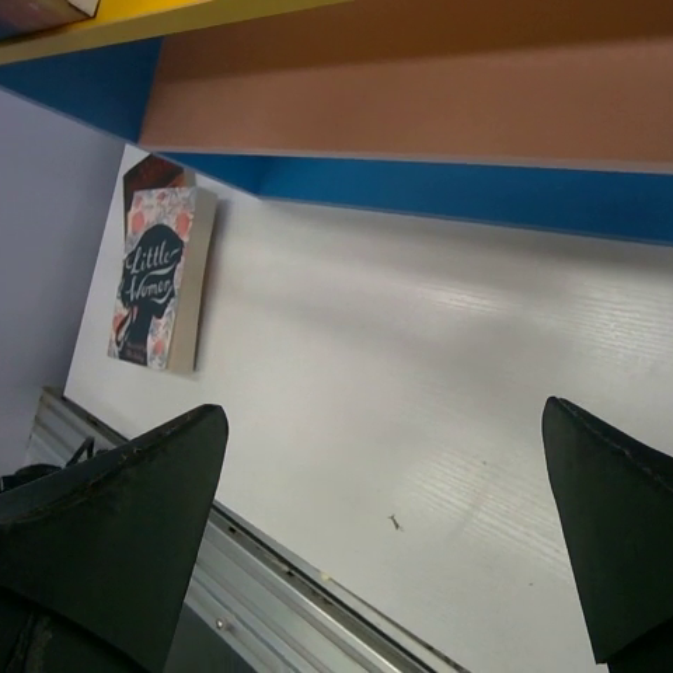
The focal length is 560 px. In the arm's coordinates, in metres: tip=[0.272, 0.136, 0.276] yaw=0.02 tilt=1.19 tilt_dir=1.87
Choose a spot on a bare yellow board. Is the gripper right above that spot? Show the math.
Bare yellow board: pixel (121, 21)
Spot straight below the gripper: (619, 442)
Offset right in the image ≈ -0.103 m
Offset up in the image ≈ 0.157 m
Image right, in the arm's axes = (cos(yaw), sin(yaw)) = (cos(0.02), sin(0.02)) = (1.000, 0.020)
Image up, in the arm's axes = (-sin(yaw), cos(yaw)) = (-0.020, 1.000)
Move = offset right × image right + offset up × image up = -0.103 × (1.000, 0.020) + 0.157 × (-0.020, 1.000) = (-0.106, 0.155) m
Goal = tip + move = (0.272, 0.136) + (-0.106, 0.155) = (0.166, 0.291) m
Distance to move = √((-0.106)² + 0.155²) = 0.188 m
Lined up (within 0.02 m)? 0.188 ≥ 0.02, so no
